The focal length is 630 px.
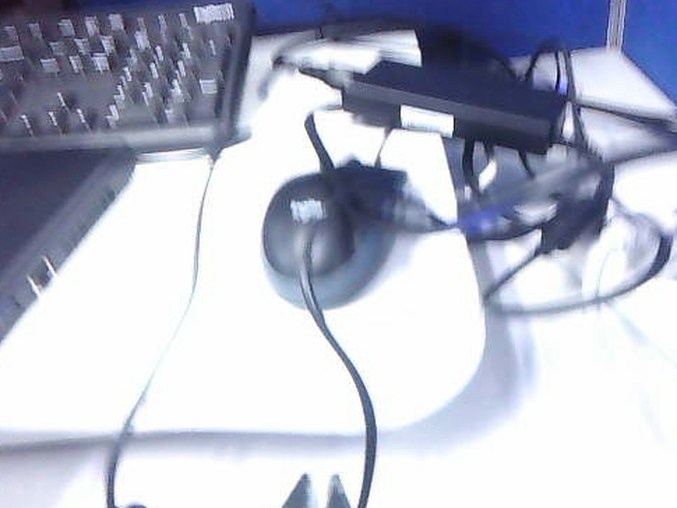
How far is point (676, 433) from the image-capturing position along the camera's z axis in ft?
0.752

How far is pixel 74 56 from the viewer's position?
46.4 centimetres

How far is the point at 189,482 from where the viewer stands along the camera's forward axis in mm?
233

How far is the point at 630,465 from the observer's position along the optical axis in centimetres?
22.3

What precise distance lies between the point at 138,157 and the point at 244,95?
4.16 inches

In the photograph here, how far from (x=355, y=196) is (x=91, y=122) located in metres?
0.238

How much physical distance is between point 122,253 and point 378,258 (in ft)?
0.440

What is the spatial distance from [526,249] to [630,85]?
0.302 metres

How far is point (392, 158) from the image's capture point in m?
0.362

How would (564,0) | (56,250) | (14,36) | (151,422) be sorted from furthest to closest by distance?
(564,0)
(14,36)
(56,250)
(151,422)

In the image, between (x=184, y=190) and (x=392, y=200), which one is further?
(x=184, y=190)

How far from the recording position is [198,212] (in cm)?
34.1

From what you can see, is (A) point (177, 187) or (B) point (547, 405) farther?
(A) point (177, 187)

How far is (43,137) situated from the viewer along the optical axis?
0.416 metres

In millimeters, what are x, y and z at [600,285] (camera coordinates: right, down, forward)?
(115, 14, 272)

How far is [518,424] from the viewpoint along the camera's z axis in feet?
0.807

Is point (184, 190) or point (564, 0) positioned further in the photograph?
point (564, 0)

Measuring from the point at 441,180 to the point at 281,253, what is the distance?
0.375 ft

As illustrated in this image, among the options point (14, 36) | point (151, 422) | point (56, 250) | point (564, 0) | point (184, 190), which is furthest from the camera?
point (564, 0)

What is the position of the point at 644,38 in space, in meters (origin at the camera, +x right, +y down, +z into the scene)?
(0.271, -0.191, 0.545)

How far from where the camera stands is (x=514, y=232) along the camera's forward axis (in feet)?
1.039

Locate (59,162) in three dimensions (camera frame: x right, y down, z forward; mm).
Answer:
(-153, -50, 359)

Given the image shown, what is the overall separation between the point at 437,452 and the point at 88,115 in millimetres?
317
